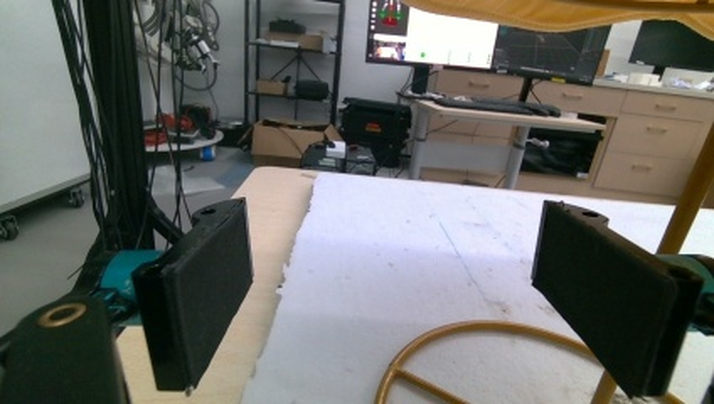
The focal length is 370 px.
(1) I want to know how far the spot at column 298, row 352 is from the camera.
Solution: The camera is 19.5 cm from the spot at column 298, row 352.
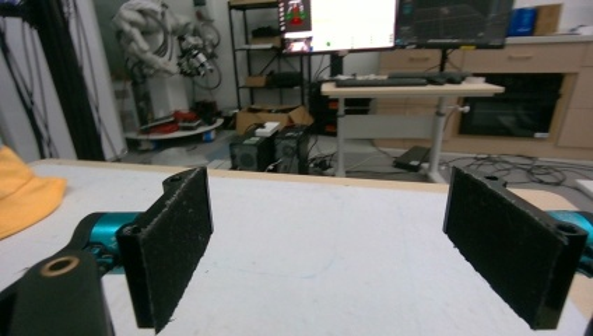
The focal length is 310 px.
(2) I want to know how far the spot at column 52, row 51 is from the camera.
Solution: The camera is 120.4 cm from the spot at column 52, row 51.
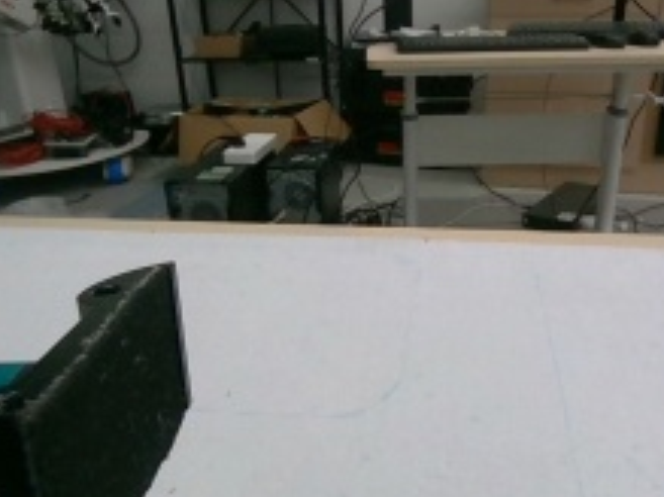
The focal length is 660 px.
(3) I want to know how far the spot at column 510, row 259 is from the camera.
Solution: The camera is 41.7 cm from the spot at column 510, row 259.
